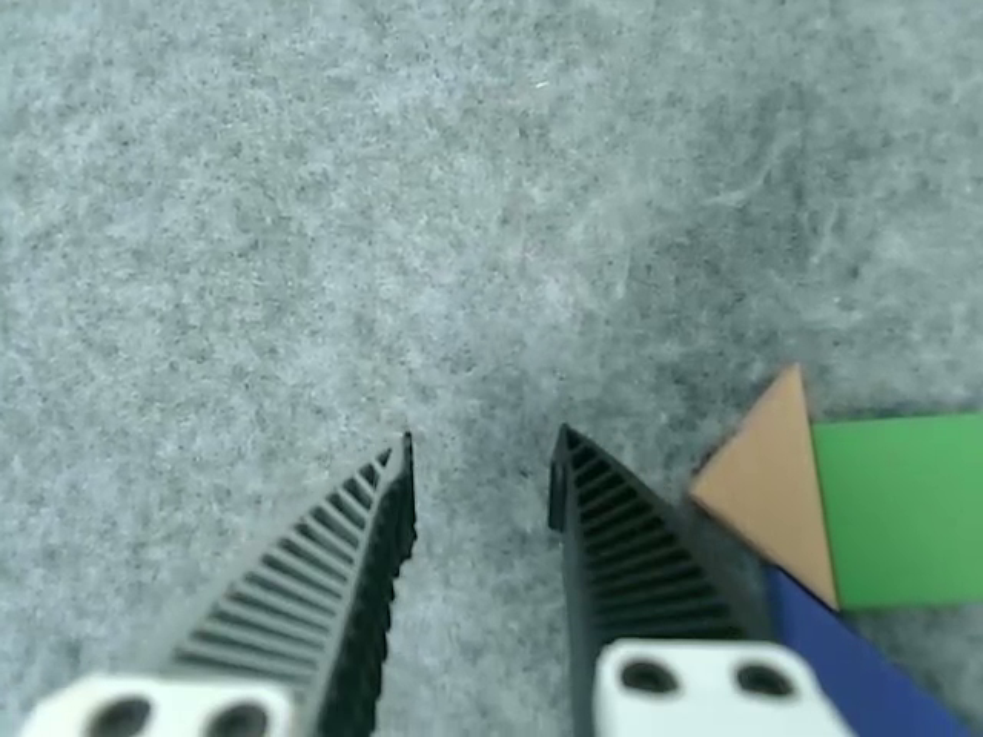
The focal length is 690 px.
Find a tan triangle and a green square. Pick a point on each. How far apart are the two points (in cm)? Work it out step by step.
Tan triangle: pixel (759, 484), depth ~ 13.7 cm
Green square: pixel (899, 479), depth ~ 13.4 cm
Difference across the image ~ 2.6 cm
Depth difference = 13.7 - 13.4 = 0.3 cm
Total distance = sqrt(difference across the image**2 + depth difference**2) = sqrt(2.6**2 + 0.3**2) = 2.6 cm
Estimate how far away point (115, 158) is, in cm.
17.9
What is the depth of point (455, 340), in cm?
16.0
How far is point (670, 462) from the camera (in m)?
0.149
